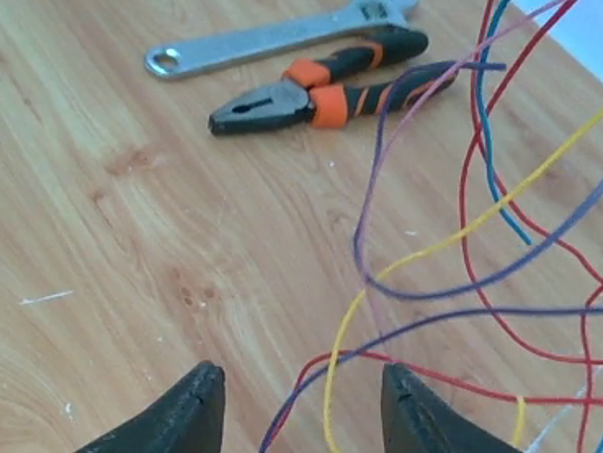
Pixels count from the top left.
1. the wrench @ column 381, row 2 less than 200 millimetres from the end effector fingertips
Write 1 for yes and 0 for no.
0
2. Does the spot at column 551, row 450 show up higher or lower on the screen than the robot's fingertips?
lower
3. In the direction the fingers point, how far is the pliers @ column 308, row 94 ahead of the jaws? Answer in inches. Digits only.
10.5
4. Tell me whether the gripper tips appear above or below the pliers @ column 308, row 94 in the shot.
below
